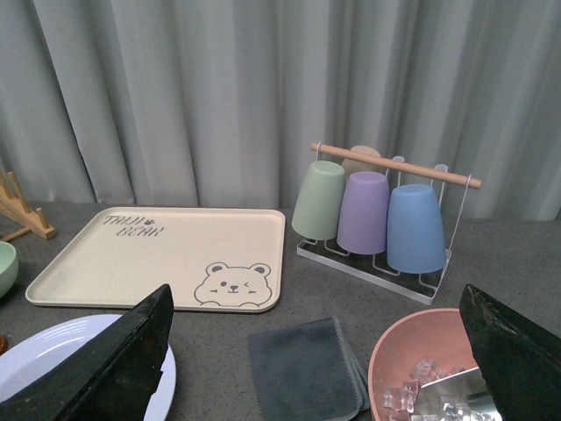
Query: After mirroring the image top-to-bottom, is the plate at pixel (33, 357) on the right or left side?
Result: left
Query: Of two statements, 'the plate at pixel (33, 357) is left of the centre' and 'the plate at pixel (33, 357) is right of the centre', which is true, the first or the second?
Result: the first
